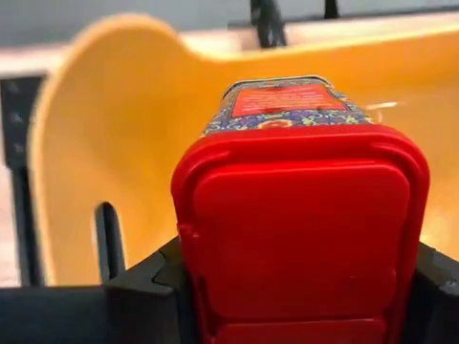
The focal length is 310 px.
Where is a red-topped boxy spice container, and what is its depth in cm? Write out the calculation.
Location: (301, 200)
Opposite edges: (175, 210), (424, 210)
Apparent size = 424 − 175 = 249 px
Actual size ≈ 4.8 cm
Distance from the camera = focal length × actual size / apparent size = 310 × 4.8 / 249 = 6.0 cm
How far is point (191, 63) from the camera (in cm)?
12.4
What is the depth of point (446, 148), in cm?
20.5
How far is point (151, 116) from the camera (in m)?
0.135
